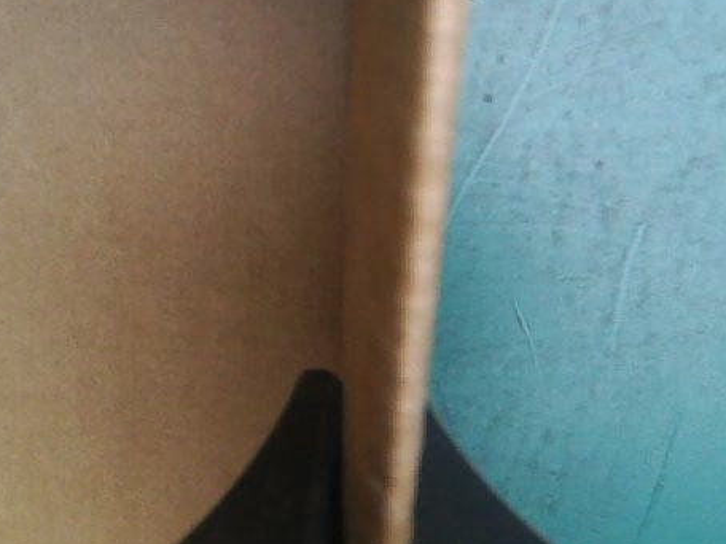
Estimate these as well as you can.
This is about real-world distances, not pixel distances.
Prompt: Distance of the point at [131, 217] relative to the point at [56, 204]?
Response: Approx. 0.016 meters.

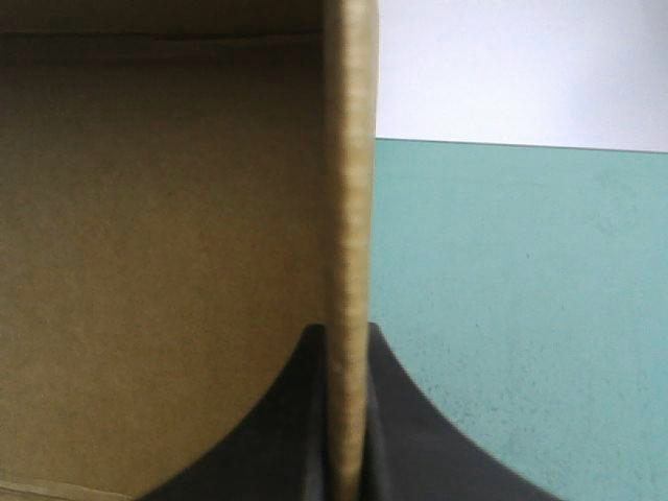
Prompt: Distance of the point at [435, 319] relative to the point at [533, 314]?
Response: Approx. 0.084 meters.

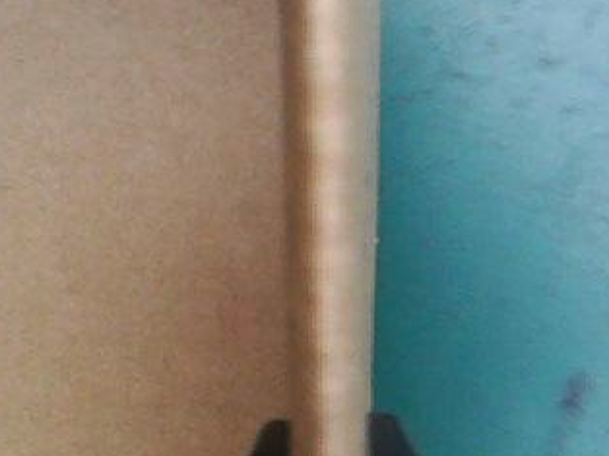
Prompt: Distance of the point at [495, 328] relative to the point at [390, 189]?
Response: Approx. 0.041 meters.

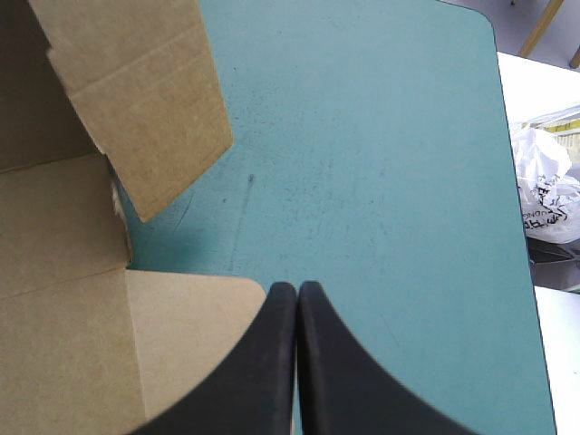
Prompt: Distance of the point at [130, 151] relative to the point at [297, 309]?
Response: Approx. 0.183 meters.

